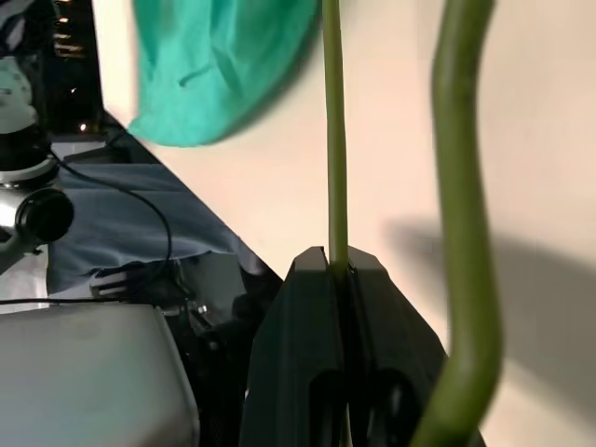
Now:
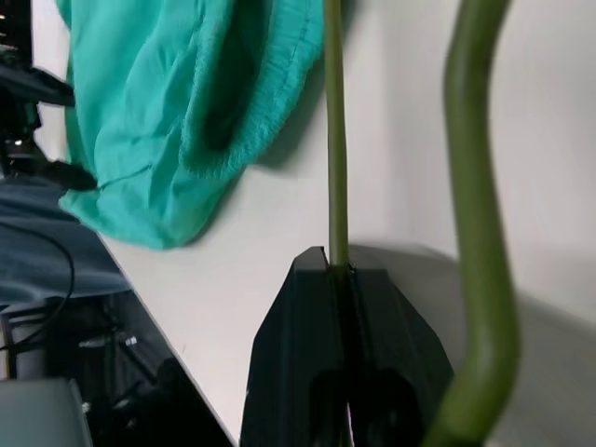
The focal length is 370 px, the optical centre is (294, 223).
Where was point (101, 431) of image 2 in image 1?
[186, 351]
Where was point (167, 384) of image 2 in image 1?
[241, 314]
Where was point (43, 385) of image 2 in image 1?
[132, 308]
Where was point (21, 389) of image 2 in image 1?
[114, 310]
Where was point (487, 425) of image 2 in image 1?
on the gripper
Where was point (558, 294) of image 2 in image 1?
out of view
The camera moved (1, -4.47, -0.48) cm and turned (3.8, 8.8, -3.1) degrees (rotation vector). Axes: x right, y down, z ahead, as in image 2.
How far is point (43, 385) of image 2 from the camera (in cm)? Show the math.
Same point in image 1: (132, 308)
Lens distortion: small
Without the rotation = (132, 308) rotated by (-3.8, -8.8, 3.1) degrees = (49, 331)
Disparity in y = 331 - 385 = -54 px
Pixels from centre = 331 - 223 = 108 px
Depth = (focal length · move down - pixels from centre · move ahead) / disparity = (370 · (-4.47) - 108 · (-0.48)) / (-54) = (-1653.9 - (-51.84)) / (-54) = -1602.06 / (-54) = 29.7 cm
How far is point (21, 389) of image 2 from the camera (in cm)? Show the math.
Same point in image 1: (114, 310)
Lens distortion: small
Without the rotation = (114, 310) rotated by (-3.8, -8.8, 3.1) degrees = (27, 333)
Disparity in y = 333 - 389 = -56 px
Pixels from centre = 333 - 223 = 110 px
Depth = (focal length · move down - pixels from centre · move ahead) / disparity = (370 · (-4.47) - 110 · (-0.48)) / (-56) = (-1653.9 - (-52.8)) / (-56) = -1601.1 / (-56) = 28.6 cm
